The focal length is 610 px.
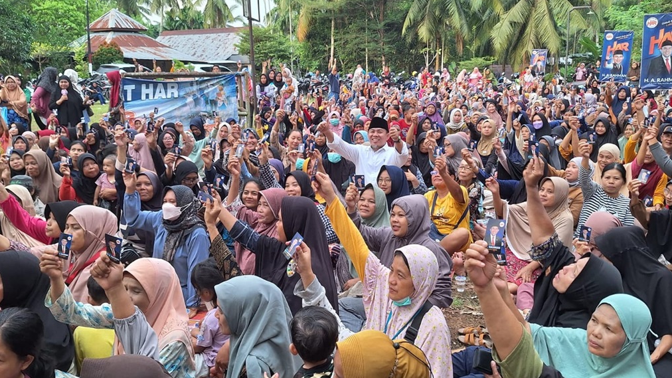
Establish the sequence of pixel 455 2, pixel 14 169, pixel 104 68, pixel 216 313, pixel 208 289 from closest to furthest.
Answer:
1. pixel 216 313
2. pixel 208 289
3. pixel 14 169
4. pixel 104 68
5. pixel 455 2

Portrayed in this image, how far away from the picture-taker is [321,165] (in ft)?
18.9

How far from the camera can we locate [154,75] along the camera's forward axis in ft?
32.3

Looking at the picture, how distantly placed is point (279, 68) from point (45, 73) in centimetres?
1824

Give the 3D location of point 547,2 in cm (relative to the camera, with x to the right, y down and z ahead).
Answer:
(943, -829, 2719)

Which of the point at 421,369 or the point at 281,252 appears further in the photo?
the point at 281,252

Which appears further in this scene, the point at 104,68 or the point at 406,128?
the point at 104,68

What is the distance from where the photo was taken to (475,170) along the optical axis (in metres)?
5.35

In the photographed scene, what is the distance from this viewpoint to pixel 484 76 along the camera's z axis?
66.1ft

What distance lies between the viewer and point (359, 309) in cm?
423

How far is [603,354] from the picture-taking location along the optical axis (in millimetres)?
2525

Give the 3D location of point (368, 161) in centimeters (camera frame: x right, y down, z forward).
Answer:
(34, -29, 630)

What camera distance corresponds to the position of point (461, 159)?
6.80m

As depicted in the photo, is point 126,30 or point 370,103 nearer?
point 370,103

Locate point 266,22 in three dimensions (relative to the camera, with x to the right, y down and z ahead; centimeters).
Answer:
(-531, -1272, 4701)

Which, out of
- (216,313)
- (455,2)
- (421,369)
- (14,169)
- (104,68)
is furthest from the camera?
(455,2)

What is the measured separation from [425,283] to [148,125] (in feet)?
19.5

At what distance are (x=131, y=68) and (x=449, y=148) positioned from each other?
2067 centimetres

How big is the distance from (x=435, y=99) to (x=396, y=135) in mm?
7887

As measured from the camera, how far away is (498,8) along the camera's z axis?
2809 cm

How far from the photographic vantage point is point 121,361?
6.55 ft

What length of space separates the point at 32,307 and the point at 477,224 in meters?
2.14

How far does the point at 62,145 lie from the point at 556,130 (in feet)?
21.3
